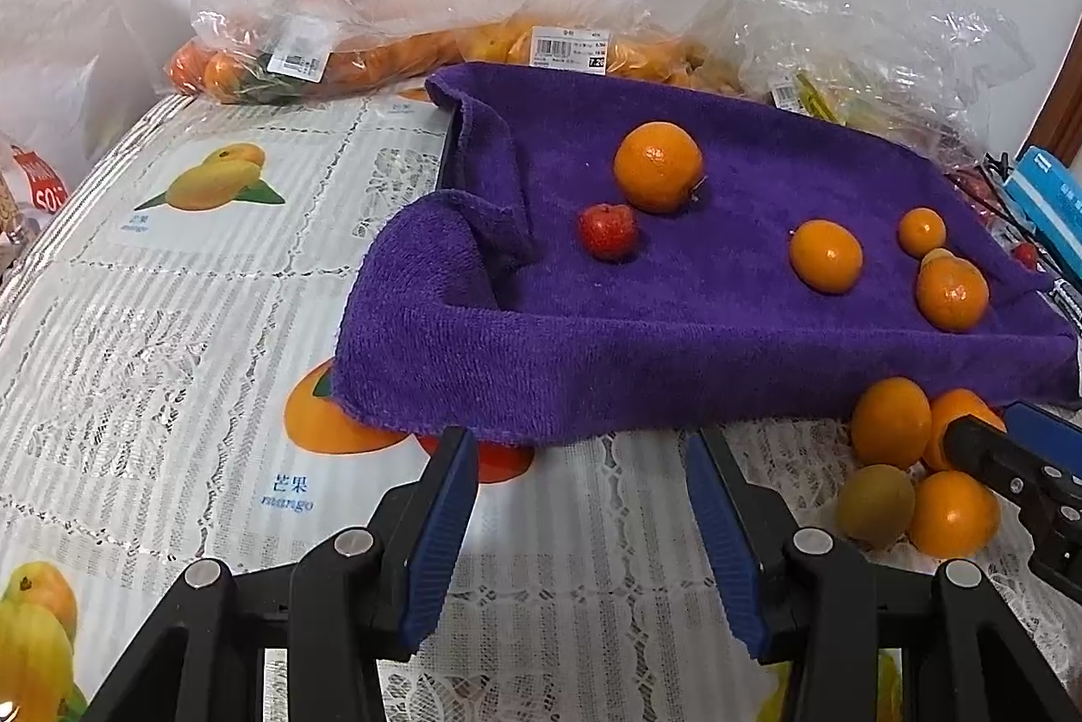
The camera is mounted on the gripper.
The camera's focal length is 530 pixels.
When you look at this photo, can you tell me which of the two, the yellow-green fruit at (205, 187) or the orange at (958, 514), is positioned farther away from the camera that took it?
The yellow-green fruit.
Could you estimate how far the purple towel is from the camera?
0.140 meters.
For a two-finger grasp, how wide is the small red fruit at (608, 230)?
0.023 meters.
